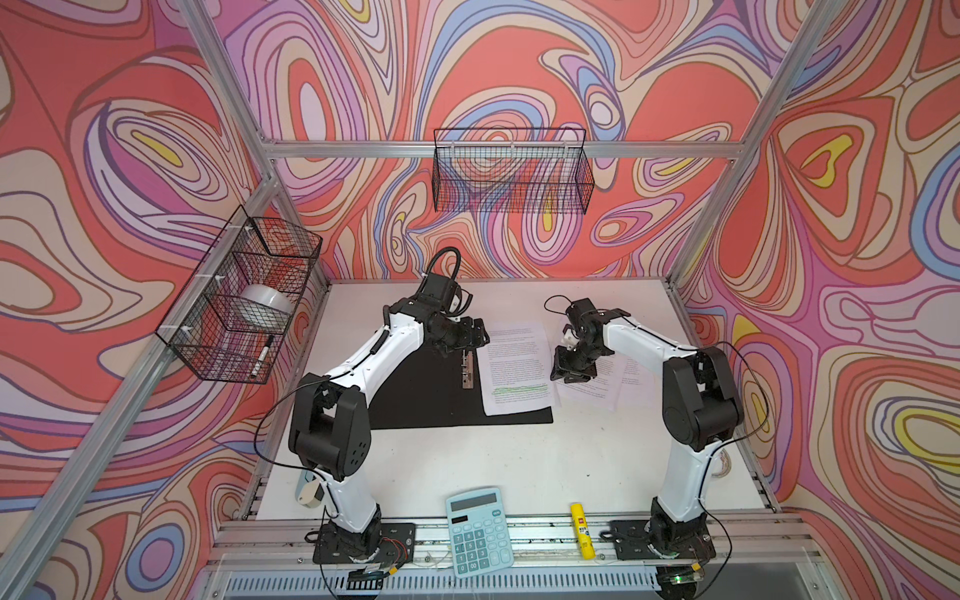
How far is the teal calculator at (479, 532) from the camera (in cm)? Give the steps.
True span ≈ 11.9 cm
Opposite edges: (450, 537), (508, 527)
Span in pixels = √((508 - 450)² + (537 - 527)²) = 59 px
Focal length ≈ 370 px
Depth = focal length · true span / span in pixels = 370 · 11.9 / 59 = 74.6 cm
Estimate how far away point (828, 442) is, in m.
0.706
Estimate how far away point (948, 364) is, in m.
0.530
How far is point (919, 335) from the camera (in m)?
0.564
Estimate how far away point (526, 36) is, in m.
0.777
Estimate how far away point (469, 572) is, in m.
0.704
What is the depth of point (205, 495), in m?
0.731
